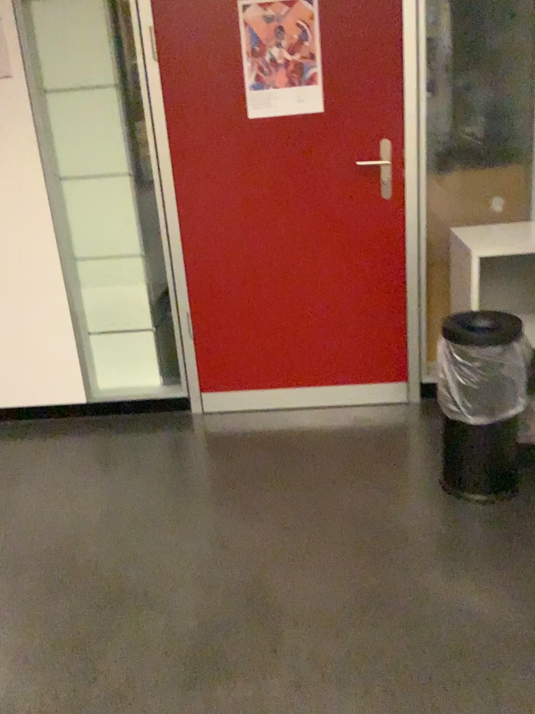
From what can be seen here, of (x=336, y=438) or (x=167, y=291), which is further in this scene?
(x=167, y=291)

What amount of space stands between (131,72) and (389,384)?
1702 mm

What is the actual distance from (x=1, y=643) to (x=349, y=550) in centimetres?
102

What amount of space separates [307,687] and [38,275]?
205cm

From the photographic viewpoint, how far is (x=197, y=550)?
2282 mm

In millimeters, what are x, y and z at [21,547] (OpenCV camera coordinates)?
(-814, 630, 2383)

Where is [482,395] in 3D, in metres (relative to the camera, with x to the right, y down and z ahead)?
(0.69, 0.12, 2.27)

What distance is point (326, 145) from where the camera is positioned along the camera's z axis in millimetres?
2781

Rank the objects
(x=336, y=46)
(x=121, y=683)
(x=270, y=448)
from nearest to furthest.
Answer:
(x=121, y=683)
(x=336, y=46)
(x=270, y=448)

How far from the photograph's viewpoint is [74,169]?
2989 mm

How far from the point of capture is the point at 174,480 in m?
2.70

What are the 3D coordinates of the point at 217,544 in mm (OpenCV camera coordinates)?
(-160, 600, 2304)

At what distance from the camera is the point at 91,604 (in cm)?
209

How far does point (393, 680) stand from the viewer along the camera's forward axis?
5.69ft

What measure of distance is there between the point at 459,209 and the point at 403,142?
406mm

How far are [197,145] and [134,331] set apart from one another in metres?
0.90

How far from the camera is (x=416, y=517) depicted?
7.69 ft

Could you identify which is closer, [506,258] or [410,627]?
[410,627]

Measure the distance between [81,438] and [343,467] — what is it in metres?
1.17

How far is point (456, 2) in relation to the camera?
2657mm

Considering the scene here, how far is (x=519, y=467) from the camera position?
2.49 meters

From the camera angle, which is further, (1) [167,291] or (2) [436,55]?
(1) [167,291]

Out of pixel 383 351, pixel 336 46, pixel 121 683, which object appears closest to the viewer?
pixel 121 683
